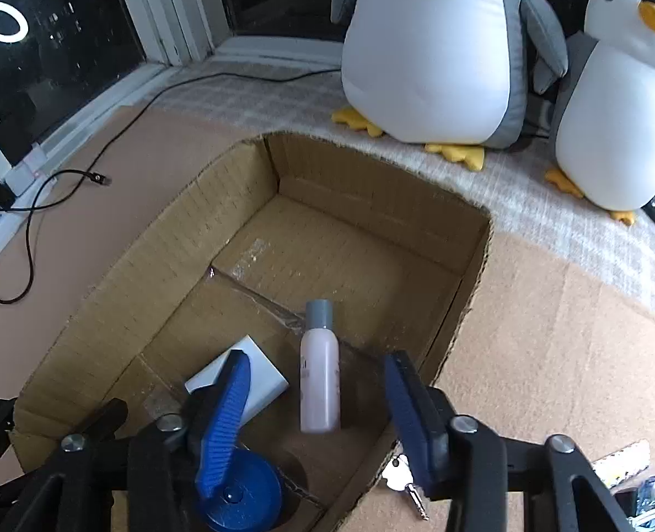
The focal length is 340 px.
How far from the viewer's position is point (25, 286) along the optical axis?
243 millimetres

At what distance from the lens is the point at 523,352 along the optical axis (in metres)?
0.181

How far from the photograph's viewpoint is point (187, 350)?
7.73 inches

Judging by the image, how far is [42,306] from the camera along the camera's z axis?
0.229 metres

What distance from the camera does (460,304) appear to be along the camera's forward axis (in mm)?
156

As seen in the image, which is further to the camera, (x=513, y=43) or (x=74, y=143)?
(x=74, y=143)

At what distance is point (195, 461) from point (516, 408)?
0.580 feet

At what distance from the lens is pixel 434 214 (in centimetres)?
18.8

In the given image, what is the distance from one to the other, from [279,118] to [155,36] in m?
0.322

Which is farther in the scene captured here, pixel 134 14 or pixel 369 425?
pixel 134 14

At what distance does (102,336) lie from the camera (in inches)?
6.62

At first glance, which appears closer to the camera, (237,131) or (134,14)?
(237,131)

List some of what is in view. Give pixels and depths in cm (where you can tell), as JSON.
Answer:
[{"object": "white charger", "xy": [268, 381], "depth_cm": 16.2}, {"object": "blue round case", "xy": [241, 500], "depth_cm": 13.2}, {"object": "cardboard box", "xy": [161, 268], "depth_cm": 19.3}, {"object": "key", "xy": [403, 481]}, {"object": "grey cap", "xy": [319, 373], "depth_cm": 16.5}]

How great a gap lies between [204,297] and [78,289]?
132 mm

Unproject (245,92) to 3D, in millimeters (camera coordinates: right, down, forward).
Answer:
(-101, -218, 378)

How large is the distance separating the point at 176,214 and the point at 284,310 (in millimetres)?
88

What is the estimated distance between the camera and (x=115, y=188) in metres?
0.301

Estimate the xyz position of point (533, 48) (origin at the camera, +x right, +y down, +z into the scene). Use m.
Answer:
(0.176, -0.184, 0.203)
